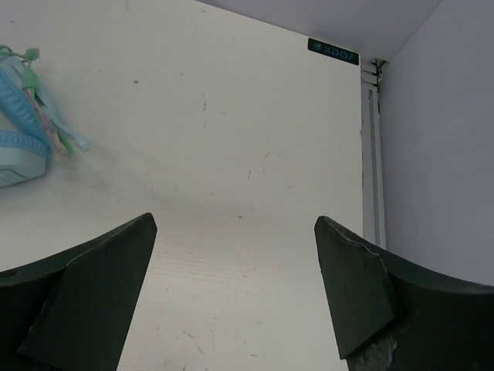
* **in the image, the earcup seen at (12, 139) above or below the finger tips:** above
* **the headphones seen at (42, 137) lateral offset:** 241 mm left
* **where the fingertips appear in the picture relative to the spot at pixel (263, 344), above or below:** above
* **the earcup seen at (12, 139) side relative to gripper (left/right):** left
